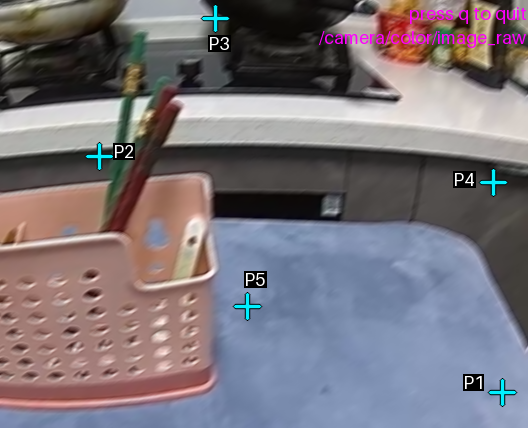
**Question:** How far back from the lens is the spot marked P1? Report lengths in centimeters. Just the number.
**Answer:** 37.5

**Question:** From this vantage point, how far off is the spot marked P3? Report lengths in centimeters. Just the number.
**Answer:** 116.2

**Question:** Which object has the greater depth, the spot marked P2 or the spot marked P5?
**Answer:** spot marked P2

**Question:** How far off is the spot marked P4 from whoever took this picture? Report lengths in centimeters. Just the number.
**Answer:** 78.3

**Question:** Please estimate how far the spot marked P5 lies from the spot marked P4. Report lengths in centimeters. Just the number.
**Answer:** 54.4

